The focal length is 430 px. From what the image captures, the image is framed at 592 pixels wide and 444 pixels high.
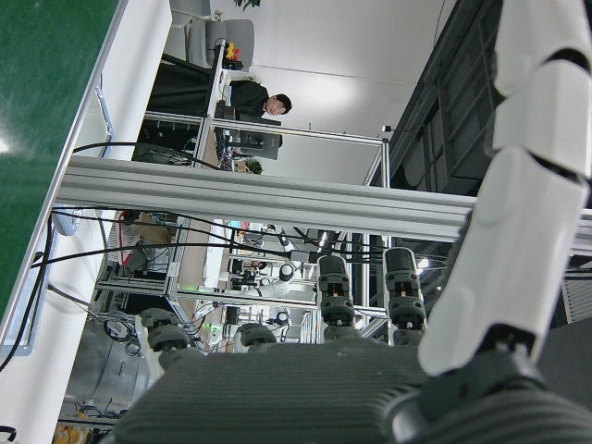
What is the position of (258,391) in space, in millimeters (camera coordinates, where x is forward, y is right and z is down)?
(99, -9, 39)

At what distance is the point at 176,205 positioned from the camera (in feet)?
1.837

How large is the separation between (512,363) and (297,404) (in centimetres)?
4.6

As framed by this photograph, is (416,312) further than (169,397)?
Yes

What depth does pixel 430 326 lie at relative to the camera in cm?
10.3

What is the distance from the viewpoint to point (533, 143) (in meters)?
0.097

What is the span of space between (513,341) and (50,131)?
1.360 ft

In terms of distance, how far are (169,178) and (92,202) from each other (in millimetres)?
103

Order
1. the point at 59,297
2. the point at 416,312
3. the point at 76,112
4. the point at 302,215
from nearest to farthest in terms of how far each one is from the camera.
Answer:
the point at 416,312 < the point at 76,112 < the point at 302,215 < the point at 59,297

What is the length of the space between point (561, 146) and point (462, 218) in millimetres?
501

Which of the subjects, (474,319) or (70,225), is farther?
(70,225)

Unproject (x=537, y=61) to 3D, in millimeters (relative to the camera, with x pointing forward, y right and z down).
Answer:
(108, 61, -41)

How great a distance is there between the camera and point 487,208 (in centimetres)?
10.0

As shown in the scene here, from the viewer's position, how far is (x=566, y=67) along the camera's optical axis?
107mm

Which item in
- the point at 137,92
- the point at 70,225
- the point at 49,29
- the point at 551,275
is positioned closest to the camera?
the point at 551,275

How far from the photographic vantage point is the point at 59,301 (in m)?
1.015

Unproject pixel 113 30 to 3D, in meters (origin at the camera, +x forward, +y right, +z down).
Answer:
(0.502, -0.216, -0.228)

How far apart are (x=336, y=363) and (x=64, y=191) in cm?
54.4

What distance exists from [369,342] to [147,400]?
0.062 metres

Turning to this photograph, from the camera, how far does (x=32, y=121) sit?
356 millimetres

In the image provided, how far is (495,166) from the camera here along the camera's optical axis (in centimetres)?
10.3

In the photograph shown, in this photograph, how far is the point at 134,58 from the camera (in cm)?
133.1

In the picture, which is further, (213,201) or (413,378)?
(213,201)
